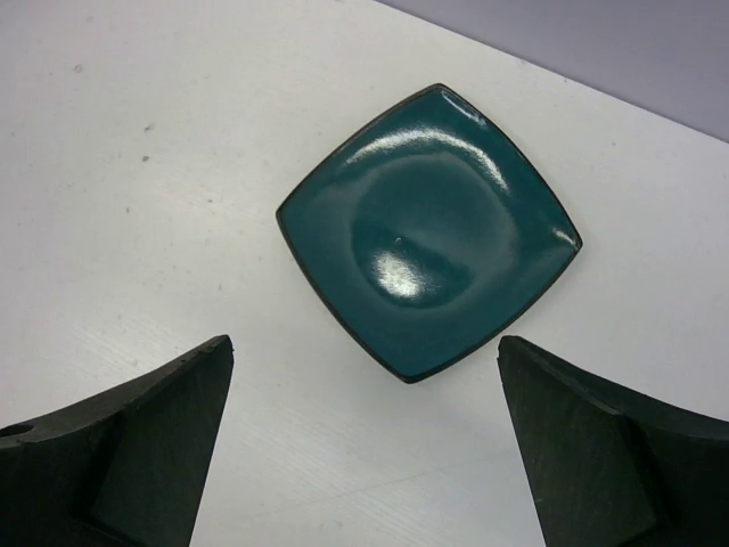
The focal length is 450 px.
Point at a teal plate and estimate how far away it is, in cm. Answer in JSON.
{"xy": [427, 228], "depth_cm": 33.8}
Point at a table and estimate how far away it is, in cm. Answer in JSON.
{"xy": [137, 171], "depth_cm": 38.2}
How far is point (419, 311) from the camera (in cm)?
33.0
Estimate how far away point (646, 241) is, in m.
0.344
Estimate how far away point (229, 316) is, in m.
0.364
